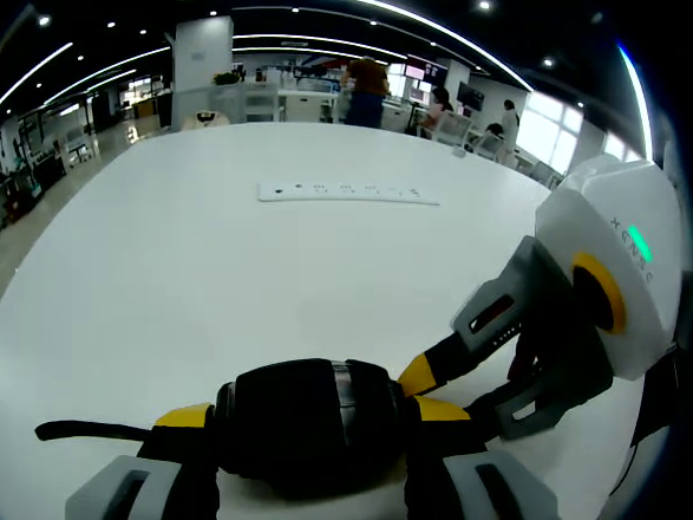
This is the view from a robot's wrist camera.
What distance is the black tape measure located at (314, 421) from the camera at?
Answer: approximately 0.06 metres
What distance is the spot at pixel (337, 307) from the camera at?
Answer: approximately 0.20 metres
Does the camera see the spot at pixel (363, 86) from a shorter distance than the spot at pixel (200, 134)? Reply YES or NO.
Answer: NO
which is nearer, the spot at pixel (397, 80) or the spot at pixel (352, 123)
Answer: the spot at pixel (352, 123)
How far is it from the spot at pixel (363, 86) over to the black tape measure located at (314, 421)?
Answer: approximately 2.89 metres
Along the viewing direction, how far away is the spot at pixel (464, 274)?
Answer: approximately 0.27 metres
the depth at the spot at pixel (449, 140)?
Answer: approximately 2.50 metres
